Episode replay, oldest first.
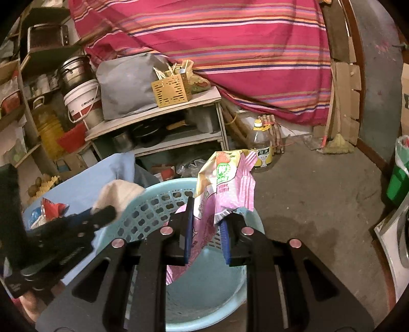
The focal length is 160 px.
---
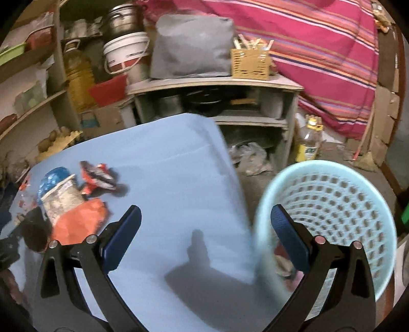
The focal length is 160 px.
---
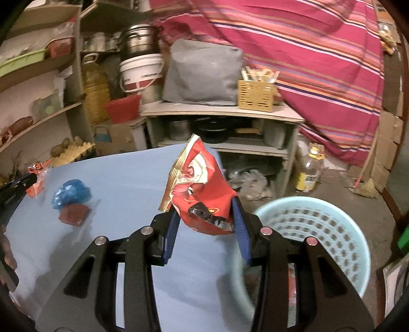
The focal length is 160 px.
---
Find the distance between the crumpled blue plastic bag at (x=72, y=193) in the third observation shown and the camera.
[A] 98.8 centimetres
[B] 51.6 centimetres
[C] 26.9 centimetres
[C] 26.9 centimetres
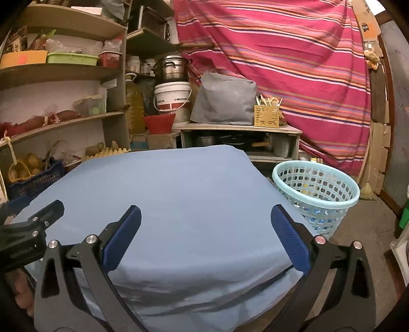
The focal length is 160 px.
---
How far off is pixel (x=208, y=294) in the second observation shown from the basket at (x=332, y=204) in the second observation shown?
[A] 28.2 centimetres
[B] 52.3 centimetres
[A] 28.2 centimetres
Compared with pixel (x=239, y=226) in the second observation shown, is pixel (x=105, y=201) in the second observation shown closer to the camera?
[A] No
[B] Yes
[A] No
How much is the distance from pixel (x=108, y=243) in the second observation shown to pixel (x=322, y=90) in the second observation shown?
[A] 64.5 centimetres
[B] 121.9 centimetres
[B] 121.9 centimetres
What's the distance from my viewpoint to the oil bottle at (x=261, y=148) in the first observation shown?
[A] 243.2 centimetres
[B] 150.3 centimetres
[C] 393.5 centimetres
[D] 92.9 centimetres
[D] 92.9 centimetres
